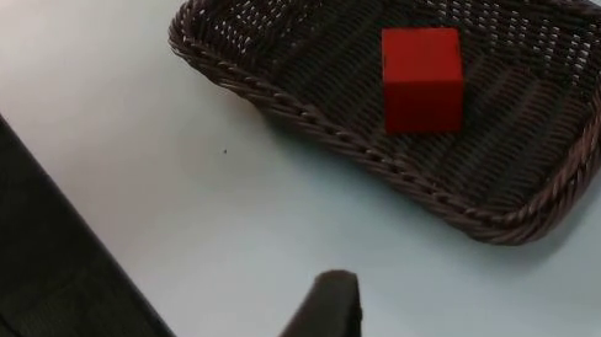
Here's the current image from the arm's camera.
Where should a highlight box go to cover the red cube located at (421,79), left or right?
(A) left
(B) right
B

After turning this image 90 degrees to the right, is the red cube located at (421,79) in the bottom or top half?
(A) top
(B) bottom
B

